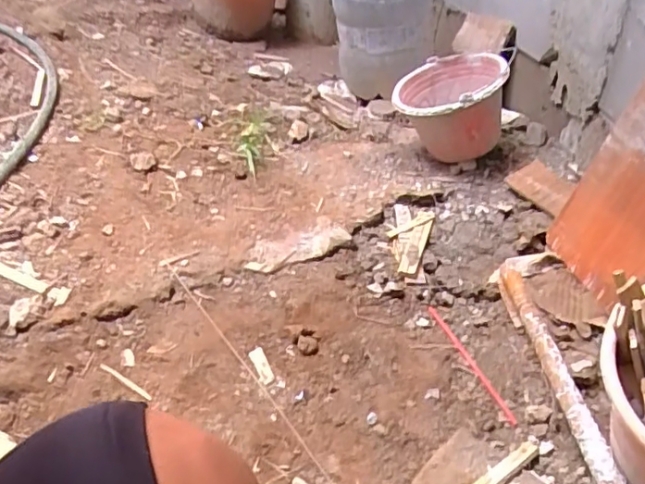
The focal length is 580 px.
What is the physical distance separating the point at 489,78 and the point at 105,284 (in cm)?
90.6

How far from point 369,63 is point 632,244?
36.99 inches

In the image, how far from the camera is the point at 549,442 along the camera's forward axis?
80.6cm

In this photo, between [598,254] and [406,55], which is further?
[406,55]

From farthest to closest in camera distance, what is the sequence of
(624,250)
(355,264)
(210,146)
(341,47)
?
(341,47)
(210,146)
(355,264)
(624,250)

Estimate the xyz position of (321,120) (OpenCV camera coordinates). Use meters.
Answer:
(0.000, -0.330, 1.604)

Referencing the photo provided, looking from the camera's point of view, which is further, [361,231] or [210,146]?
[210,146]

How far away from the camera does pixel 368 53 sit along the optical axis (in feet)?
5.184

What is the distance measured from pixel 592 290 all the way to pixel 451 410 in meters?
0.355

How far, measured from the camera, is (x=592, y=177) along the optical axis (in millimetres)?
993

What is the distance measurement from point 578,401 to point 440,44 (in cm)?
161.1

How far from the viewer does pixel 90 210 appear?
120.0cm

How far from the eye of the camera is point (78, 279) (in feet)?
3.452

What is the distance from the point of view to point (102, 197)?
1243 mm

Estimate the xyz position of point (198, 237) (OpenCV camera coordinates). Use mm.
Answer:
(-231, -8, 1132)

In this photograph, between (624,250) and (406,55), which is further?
(406,55)

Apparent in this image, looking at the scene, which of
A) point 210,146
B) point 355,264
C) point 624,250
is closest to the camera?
point 624,250

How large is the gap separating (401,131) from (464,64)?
243mm

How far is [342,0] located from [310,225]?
79.9 cm

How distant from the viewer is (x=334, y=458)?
2.595 feet

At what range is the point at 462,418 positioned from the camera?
0.833 meters

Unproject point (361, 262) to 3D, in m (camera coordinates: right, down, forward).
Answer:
(0.074, 0.038, 1.094)

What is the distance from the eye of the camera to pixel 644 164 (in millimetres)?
896
